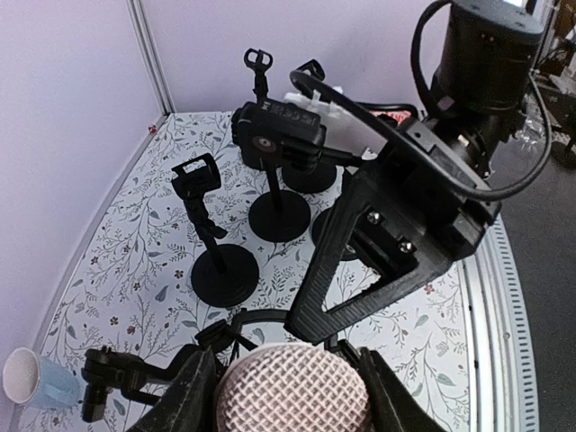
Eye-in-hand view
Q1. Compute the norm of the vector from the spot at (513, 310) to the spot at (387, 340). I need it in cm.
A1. About 23.6 cm

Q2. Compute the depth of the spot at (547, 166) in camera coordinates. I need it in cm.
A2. About 60.8 cm

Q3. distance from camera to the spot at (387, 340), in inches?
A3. About 15.8 in

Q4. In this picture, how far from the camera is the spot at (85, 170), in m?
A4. About 0.571 m

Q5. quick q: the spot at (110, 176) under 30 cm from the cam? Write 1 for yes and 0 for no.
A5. 0

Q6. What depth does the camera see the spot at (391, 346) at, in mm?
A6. About 396 mm

